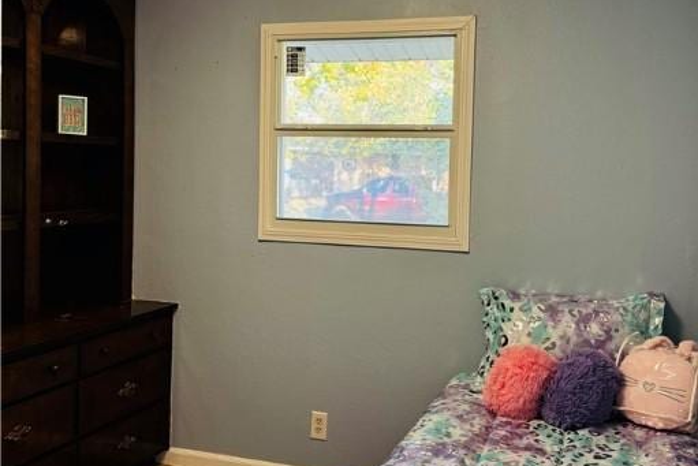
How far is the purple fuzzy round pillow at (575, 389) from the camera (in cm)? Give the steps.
Endpoints: (543, 391), (621, 391)
True size ≈ 27.5 cm
Apparent size = 621 − 543 = 78 px
Focal length ≈ 760 px
Distance from the camera = focal length × true size ÷ apparent size = 760 × 27.5 ÷ 78 = 267.9 cm
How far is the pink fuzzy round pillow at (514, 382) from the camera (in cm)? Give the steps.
Endpoints: (531, 345), (502, 417)
True size ≈ 28.6 cm
Apparent size = √((531 − 502)² + (417 − 345)²) = 78 px
Distance from the camera = focal length × true size ÷ apparent size = 760 × 28.6 ÷ 78 = 278.7 cm
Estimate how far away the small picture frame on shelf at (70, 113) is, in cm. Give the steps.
Endpoints: (72, 94), (72, 136)
True size ≈ 19.1 cm
Apparent size = 136 − 94 = 42 px
Distance from the camera = focal length × true size ÷ apparent size = 760 × 19.1 ÷ 42 = 345.6 cm
